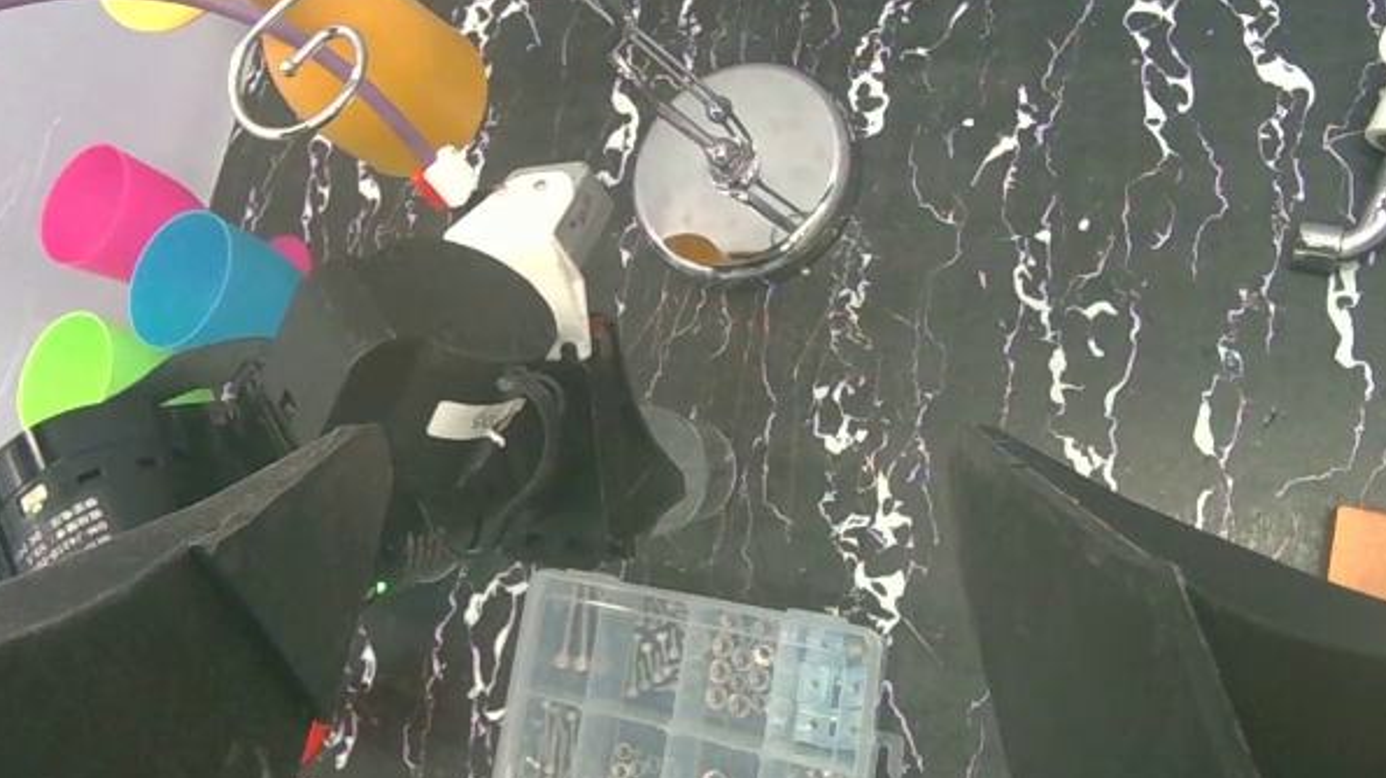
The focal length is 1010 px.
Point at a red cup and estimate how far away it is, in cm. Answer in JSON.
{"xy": [117, 196], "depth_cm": 69.0}
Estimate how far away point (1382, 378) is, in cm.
45.8
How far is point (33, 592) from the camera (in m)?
0.08
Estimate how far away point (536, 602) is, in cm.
57.0
